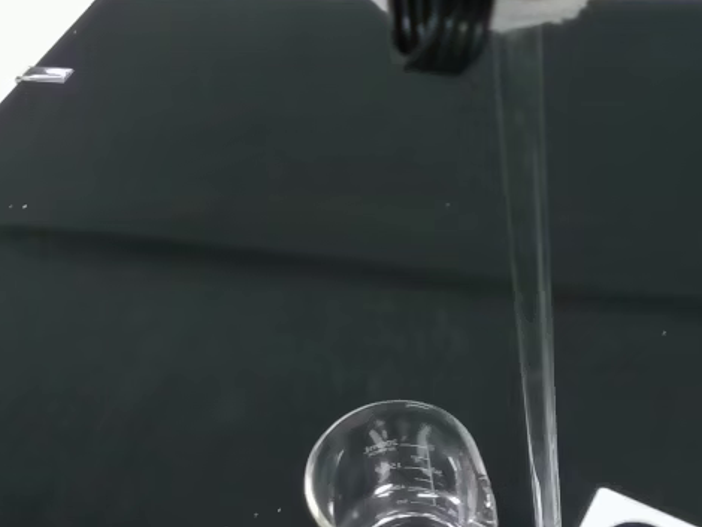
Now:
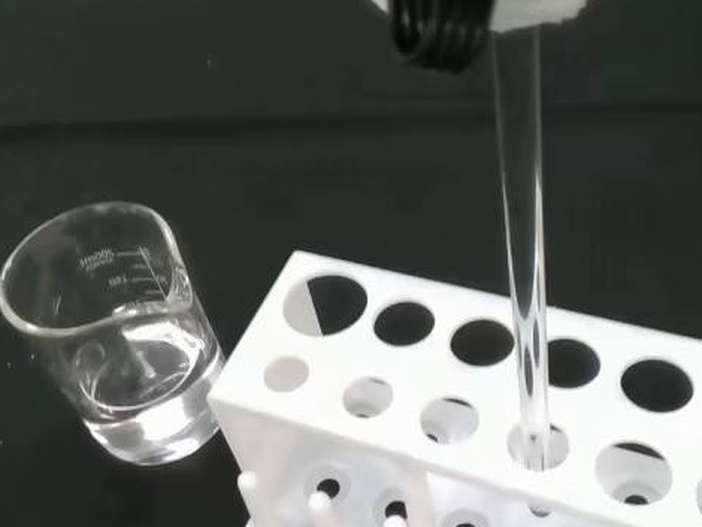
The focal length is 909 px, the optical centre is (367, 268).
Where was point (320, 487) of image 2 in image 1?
out of view
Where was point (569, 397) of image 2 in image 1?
out of view
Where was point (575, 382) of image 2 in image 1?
out of view
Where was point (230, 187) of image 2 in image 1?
[473, 350]
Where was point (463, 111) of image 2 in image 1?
out of view
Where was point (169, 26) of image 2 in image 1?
[408, 162]
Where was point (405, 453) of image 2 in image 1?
out of view
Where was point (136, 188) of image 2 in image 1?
[378, 336]
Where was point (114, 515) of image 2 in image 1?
out of view
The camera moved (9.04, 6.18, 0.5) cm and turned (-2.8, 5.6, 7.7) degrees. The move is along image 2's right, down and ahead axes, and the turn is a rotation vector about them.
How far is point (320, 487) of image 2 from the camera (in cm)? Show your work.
In image 1: out of view, so can't triangulate
Estimated depth ≈ 38.1 cm
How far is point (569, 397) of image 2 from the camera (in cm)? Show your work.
In image 1: out of view, so can't triangulate
Estimated depth ≈ 29.1 cm
